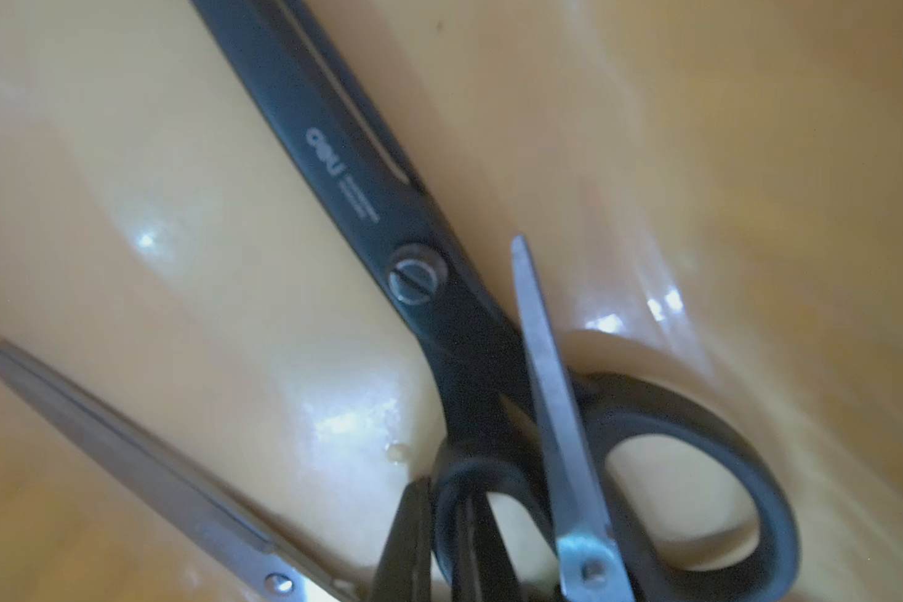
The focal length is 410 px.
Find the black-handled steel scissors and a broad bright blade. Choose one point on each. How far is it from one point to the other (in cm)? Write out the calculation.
Black-handled steel scissors: at (345, 152), depth ~ 6.6 cm
Broad bright blade: at (144, 465), depth ~ 9.7 cm
Gap across the image ~ 8.2 cm
Depth gap = 9.7 - 6.6 = 3.1 cm
Straight-line distance = sqrt(gap across the image**2 + depth gap**2) = sqrt(8.2**2 + 3.1**2) = 8.8 cm
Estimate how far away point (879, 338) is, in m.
0.07
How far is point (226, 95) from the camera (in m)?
0.07
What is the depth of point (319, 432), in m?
0.09
